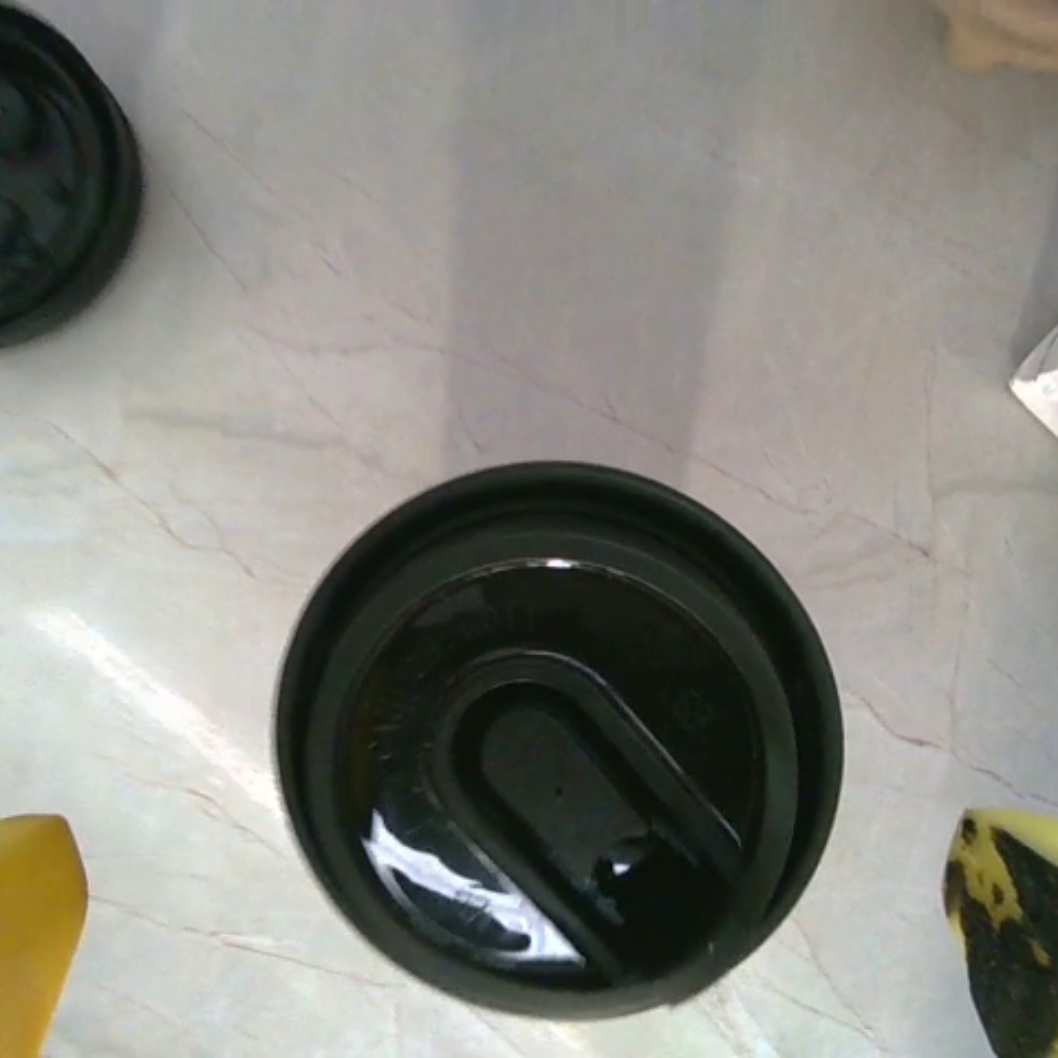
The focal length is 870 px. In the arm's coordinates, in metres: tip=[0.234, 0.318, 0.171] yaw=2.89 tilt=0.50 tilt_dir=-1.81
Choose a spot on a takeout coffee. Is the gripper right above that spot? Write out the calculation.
Takeout coffee: pixel (558, 739)
Spot straight below the gripper: (514, 782)
Error right in the picture ≈ 0.006 m
Error up in the picture ≈ 0.006 m
Picture right, in the arm's axes = (cos(yaw), sin(yaw)) = (cos(2.89), sin(2.89)) = (-0.969, 0.249)
Picture up, in the arm's axes = (-sin(yaw), cos(yaw)) = (-0.249, -0.969)
Move = error right × picture right + error up × picture up = 0.006 × (-0.969, 0.249) + 0.006 × (-0.249, -0.969) = (-0.007, -0.004) m
New position = tip + move = (0.234, 0.318) + (-0.007, -0.004) = (0.227, 0.314) m
Distance to move = √((-0.007)² + (-0.004)²) = 0.008 m
Lined up (within 0.02 m)? 0.008 < 0.02, so yes
